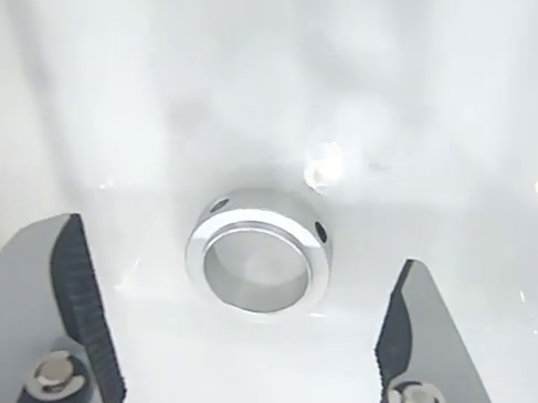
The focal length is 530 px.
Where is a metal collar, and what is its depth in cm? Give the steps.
Location: (260, 248)
Edges: (187, 241), (331, 262)
Size in pixels = √((331 - 187)² + (262 - 241)²) = 146 px
Actual size ≈ 4.8 cm
Distance from the camera = focal length · actual size / size in pixels = 530 · 4.8 / 146 = 17.4 cm
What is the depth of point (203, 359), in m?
0.23
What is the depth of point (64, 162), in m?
0.18
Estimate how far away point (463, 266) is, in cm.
17.8
